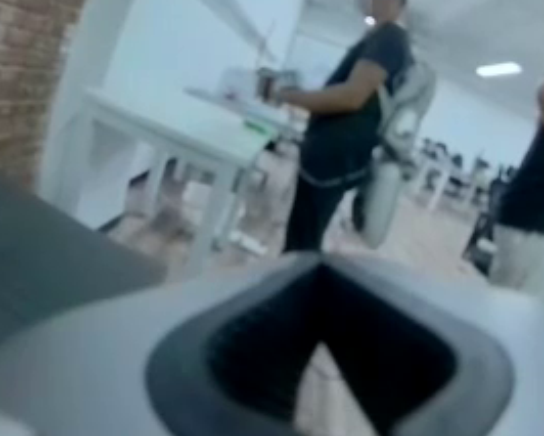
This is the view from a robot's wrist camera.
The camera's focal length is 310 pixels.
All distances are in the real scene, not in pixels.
The straight-line distance between pixel (240, 197) and pixel (432, 136) is 3.79 meters.
Pixel (176, 164) lies at roughly 2.49 meters from the camera.
Compared with pixel (373, 105), pixel (461, 240) is farther from the lens by 2.40 meters.
